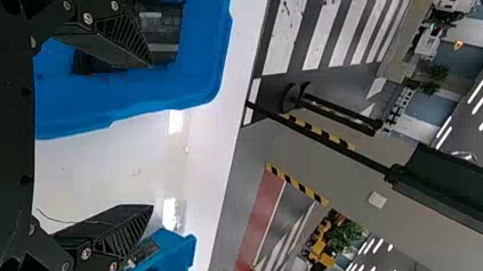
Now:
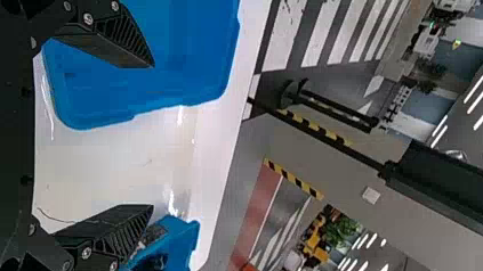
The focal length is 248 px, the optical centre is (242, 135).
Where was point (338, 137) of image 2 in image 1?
[341, 140]
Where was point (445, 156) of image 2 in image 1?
[453, 158]
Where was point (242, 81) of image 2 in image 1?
[239, 83]
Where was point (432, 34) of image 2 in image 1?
[433, 35]
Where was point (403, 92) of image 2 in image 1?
[405, 94]
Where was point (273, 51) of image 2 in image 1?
[273, 55]
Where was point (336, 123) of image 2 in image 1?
[339, 126]
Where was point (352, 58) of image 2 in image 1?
[353, 61]
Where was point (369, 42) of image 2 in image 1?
[370, 44]
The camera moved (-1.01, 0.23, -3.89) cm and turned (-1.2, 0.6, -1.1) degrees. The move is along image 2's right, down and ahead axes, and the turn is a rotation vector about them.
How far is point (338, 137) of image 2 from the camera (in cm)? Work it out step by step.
Match in image 1: (341, 140)
Lens distortion: small
Corrected for the turn = (341, 140) rotated by (1.2, -0.6, 1.1) degrees = (338, 137)
Parallax in x = 338 - 338 = 0 px, too small to triangulate
Depth ≈ 240.7 cm
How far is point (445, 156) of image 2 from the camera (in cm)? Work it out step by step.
Match in image 1: (453, 158)
Lens distortion: small
Corrected for the turn = (453, 158) rotated by (1.2, -0.6, 1.1) degrees = (448, 157)
Parallax in x = 448 - 445 = 3 px, too small to triangulate
Depth ≈ 136.0 cm
